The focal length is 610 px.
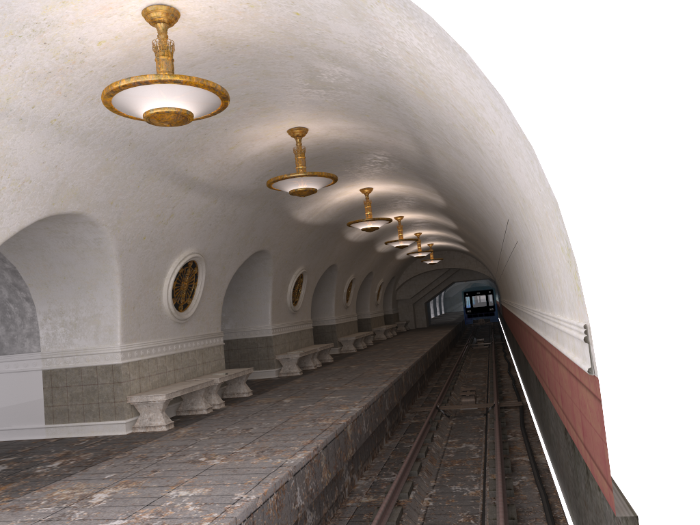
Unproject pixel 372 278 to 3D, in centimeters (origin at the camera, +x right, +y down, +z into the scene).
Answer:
(96, 68, 2550)

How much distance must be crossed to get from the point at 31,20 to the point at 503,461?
766 centimetres

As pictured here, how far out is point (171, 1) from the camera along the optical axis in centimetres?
486

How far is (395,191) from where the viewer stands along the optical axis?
13.6m

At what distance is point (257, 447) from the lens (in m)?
6.72

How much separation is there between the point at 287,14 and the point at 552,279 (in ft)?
9.63

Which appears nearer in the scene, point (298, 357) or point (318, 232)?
point (298, 357)

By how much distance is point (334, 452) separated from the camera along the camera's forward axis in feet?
23.3

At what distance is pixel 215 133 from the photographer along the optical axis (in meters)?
7.89

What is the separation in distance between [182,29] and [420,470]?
670cm

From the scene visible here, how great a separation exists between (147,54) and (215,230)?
501 cm

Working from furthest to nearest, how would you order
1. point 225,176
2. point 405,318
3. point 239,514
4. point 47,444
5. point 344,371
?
1. point 405,318
2. point 344,371
3. point 225,176
4. point 47,444
5. point 239,514

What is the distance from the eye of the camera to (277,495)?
5.24 m

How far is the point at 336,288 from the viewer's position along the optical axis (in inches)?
793

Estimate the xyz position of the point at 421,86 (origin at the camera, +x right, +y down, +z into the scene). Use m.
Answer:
(0.60, -1.47, 5.05)

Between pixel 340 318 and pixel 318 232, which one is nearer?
pixel 318 232

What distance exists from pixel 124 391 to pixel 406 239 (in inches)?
413

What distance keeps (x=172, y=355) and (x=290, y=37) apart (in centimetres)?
613

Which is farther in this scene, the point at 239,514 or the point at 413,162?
the point at 413,162

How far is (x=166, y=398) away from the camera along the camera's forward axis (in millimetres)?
8384

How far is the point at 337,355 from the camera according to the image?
63.8 feet

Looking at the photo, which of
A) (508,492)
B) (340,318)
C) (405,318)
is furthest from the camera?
(405,318)

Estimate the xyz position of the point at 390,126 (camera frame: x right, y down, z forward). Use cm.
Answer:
(51, -172, 765)
